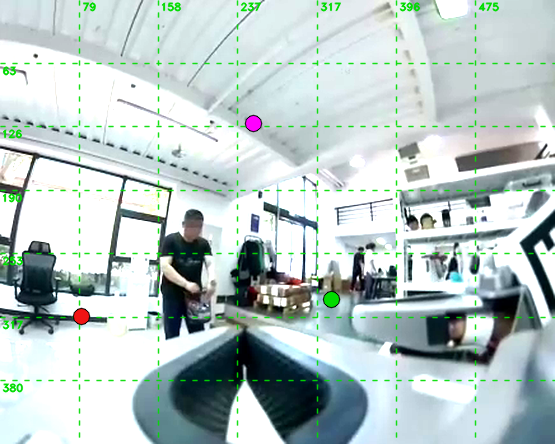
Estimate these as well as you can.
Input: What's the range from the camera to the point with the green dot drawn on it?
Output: 4.88 m
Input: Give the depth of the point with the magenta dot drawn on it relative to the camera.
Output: 2.31 m
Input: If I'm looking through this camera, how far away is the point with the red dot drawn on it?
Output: 1.75 m
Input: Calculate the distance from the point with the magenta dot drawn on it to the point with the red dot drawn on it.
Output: 3.74 m
